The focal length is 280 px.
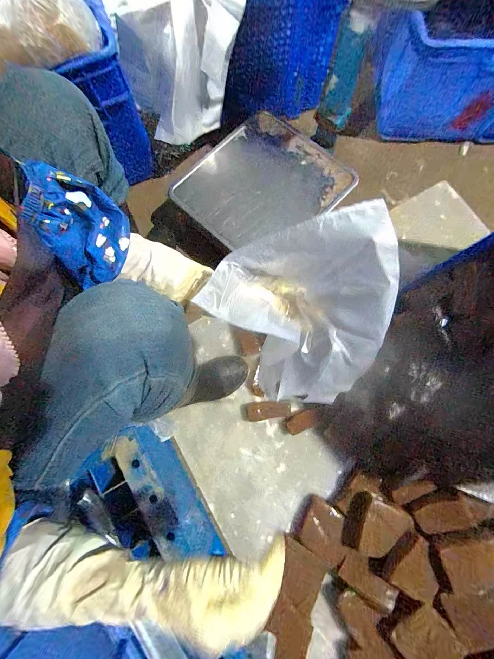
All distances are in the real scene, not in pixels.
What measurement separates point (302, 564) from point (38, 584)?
478mm

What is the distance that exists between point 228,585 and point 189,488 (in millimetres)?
405

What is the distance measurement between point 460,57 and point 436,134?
200 mm

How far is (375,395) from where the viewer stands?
62.5 cm

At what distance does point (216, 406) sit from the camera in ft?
2.17

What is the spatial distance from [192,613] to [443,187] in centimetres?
98.7

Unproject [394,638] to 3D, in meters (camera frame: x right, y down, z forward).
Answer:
(0.262, 0.547, 0.503)

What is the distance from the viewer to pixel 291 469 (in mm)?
626

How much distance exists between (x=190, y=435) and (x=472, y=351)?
616 mm

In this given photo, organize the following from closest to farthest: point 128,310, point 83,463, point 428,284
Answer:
point 128,310
point 83,463
point 428,284

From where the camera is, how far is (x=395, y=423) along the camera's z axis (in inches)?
23.64

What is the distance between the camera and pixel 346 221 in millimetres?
263

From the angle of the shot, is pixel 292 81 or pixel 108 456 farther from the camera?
pixel 292 81

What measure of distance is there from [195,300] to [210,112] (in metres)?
0.64

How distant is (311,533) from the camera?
57.5cm

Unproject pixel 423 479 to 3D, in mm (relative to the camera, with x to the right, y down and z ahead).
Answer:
(348, 294, 557)

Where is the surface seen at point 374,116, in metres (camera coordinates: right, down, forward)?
(0.352, -0.587, 0.781)

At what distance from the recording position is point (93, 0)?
0.51 meters

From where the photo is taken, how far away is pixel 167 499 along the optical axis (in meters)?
0.49

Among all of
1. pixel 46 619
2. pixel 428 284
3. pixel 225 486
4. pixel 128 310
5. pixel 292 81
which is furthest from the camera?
pixel 292 81

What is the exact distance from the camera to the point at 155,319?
9.25 inches

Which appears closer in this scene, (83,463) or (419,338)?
(83,463)

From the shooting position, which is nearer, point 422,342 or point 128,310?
point 128,310
